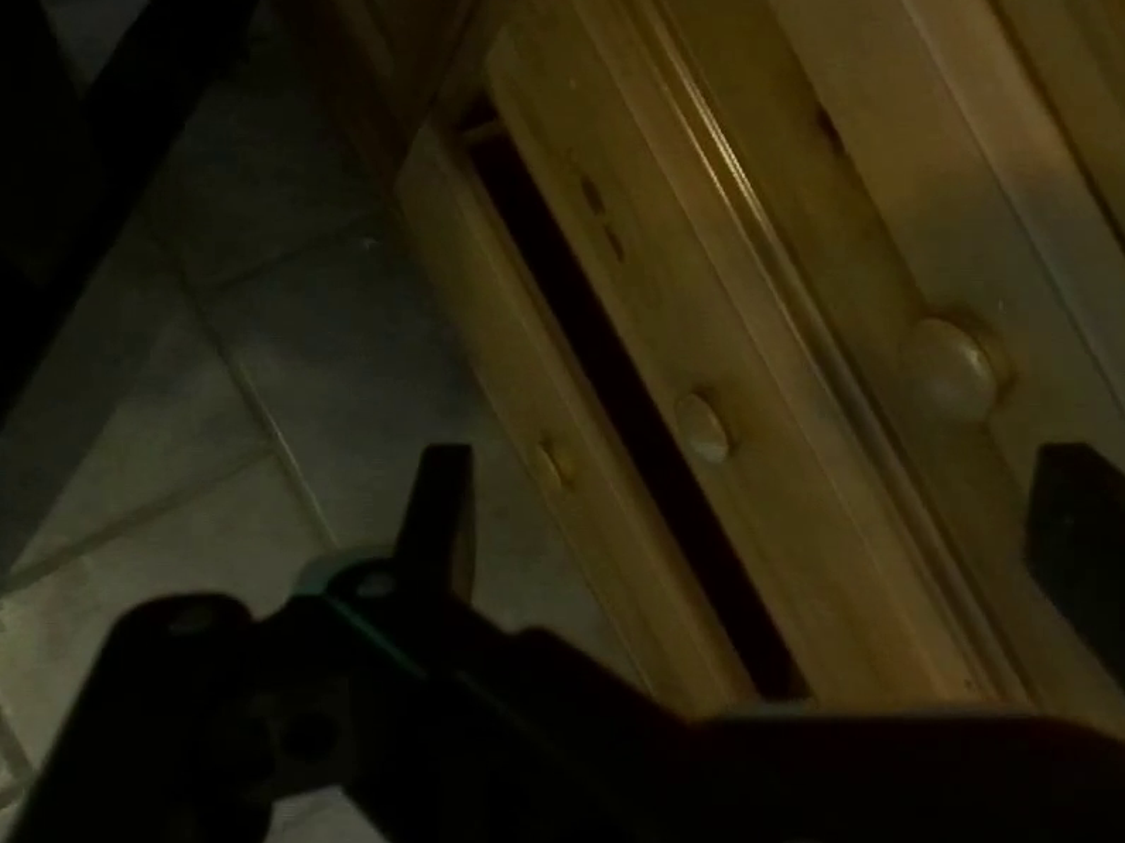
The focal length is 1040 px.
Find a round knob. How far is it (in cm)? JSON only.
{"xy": [953, 366], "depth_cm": 40.3}
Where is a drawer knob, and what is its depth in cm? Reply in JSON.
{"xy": [707, 439], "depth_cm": 62.8}
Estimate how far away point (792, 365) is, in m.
0.519
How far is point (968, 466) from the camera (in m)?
0.447
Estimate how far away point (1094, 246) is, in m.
0.334
